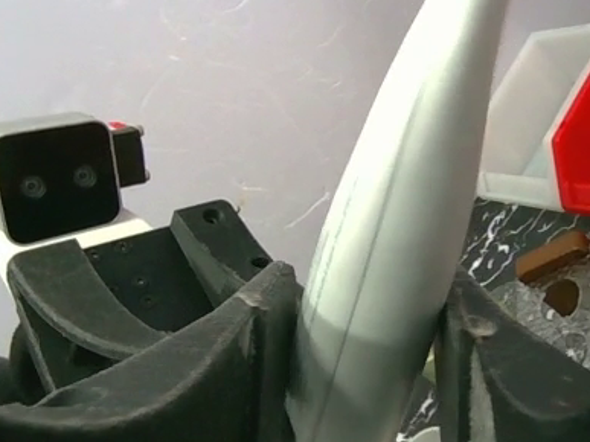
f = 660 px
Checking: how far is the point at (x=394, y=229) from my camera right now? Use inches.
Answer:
Close to 4.2 in.
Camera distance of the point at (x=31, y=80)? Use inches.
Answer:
The point at (x=31, y=80) sits about 23.8 in away.
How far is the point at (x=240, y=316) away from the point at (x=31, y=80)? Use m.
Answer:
I get 0.559 m.
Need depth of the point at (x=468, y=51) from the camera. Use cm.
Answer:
The point at (x=468, y=51) sits about 9.7 cm away.
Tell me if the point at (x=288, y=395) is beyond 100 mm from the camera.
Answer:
yes
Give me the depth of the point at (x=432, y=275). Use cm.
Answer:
Its depth is about 11.1 cm.
